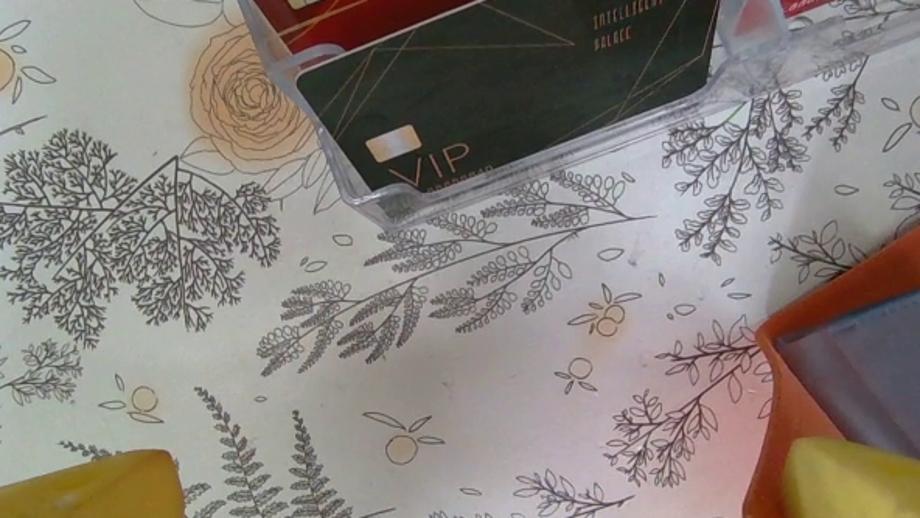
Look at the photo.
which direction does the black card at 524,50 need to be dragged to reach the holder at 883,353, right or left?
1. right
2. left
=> 1
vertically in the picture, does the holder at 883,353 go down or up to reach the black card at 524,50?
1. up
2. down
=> 1
